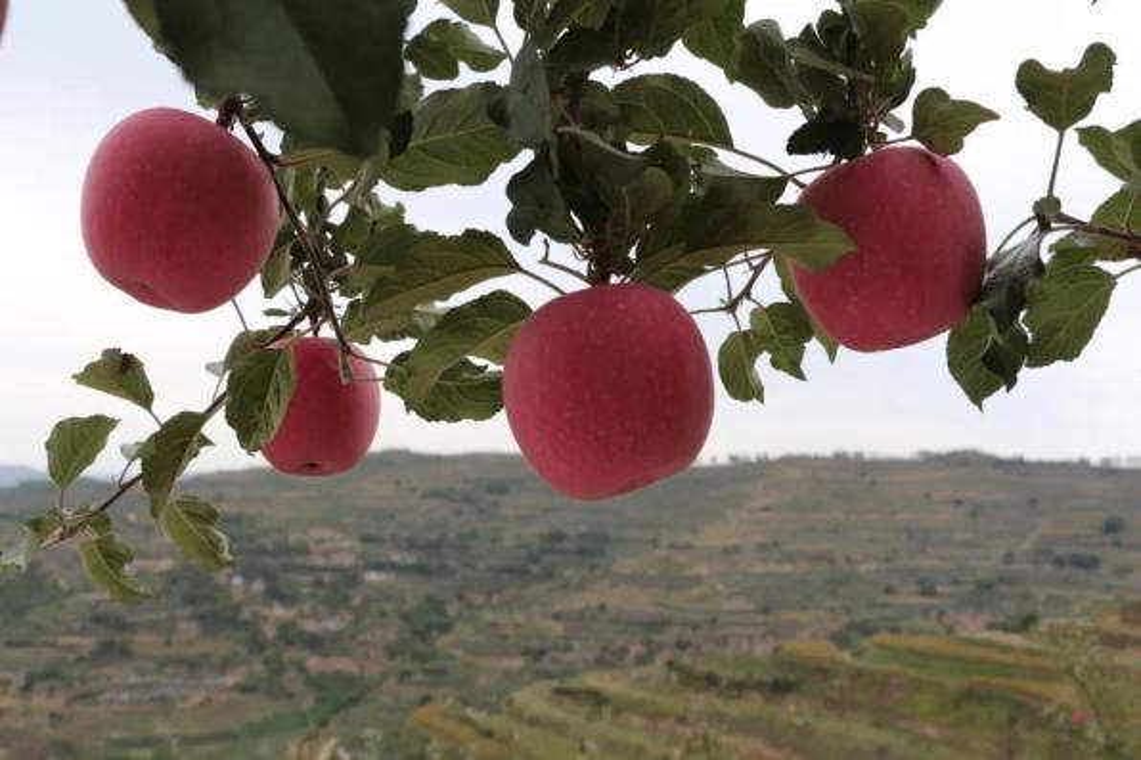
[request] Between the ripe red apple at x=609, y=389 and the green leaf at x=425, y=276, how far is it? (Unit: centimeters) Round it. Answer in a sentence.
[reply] distance from the green leaf at x=425, y=276 to the ripe red apple at x=609, y=389 is roughly 8 centimeters
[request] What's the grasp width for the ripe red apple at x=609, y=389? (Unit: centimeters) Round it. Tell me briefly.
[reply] The ripe red apple at x=609, y=389 is roughly 8 centimeters across.
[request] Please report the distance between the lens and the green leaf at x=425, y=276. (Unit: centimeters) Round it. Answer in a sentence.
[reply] The green leaf at x=425, y=276 has a depth from the camera of 72 centimeters.
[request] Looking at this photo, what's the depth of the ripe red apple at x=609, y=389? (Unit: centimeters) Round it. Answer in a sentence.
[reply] Along the camera's viewing axis, the ripe red apple at x=609, y=389 is 72 centimeters out.
